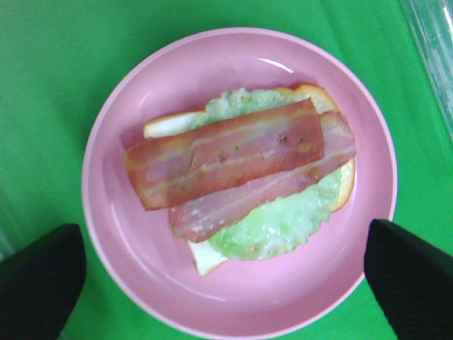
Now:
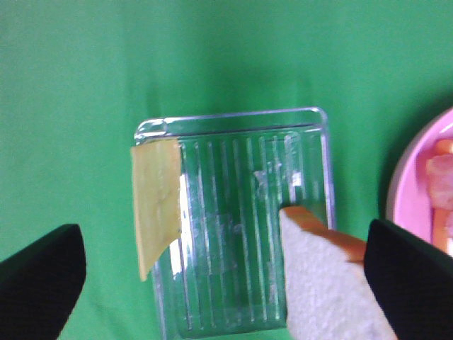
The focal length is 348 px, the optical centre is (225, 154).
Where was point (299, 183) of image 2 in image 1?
out of view
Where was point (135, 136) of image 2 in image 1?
out of view
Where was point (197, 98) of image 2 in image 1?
out of view
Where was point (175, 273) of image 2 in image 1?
out of view
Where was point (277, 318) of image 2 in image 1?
out of view
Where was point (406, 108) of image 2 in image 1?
[80, 110]
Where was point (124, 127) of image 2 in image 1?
out of view
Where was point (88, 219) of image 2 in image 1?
out of view
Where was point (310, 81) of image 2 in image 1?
out of view
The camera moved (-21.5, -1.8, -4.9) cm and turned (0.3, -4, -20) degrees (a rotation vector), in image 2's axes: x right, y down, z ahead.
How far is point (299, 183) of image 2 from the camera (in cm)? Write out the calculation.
Same point in image 1: out of view, so can't triangulate
Depth by eye ≈ 29.0 cm
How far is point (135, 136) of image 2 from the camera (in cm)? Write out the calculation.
Same point in image 1: out of view, so can't triangulate
Depth by eye ≈ 27.5 cm
